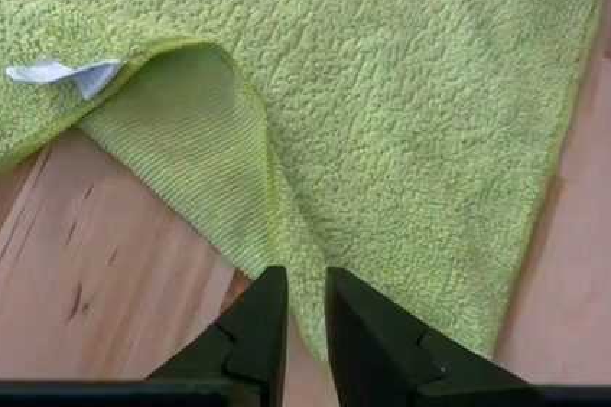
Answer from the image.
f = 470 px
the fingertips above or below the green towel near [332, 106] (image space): below
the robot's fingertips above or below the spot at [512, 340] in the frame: above
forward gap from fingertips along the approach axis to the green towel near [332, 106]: 0.10 m
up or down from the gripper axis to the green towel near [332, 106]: up
